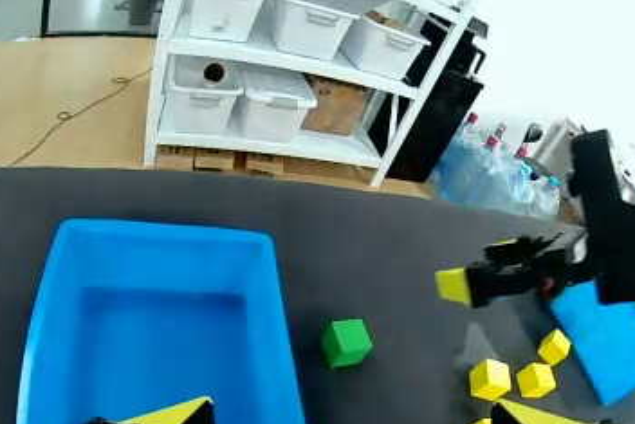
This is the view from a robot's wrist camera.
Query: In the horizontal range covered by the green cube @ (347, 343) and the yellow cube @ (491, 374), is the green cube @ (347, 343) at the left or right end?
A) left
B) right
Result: A)
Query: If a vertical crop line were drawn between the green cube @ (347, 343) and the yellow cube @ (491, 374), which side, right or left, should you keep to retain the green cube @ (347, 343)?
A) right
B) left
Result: B)
